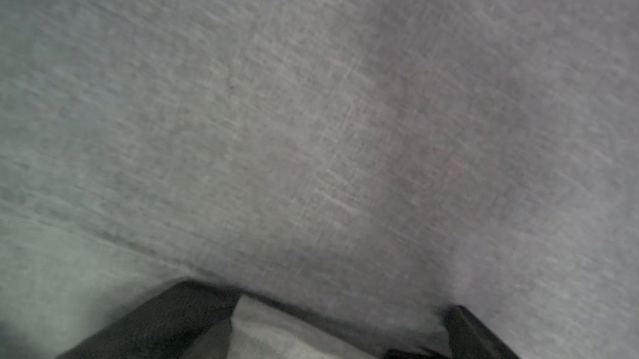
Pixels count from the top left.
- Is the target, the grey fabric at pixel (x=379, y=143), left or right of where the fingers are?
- Right
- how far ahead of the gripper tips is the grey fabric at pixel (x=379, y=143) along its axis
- Approximately 0.4in
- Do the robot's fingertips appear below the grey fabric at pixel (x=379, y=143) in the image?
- Yes
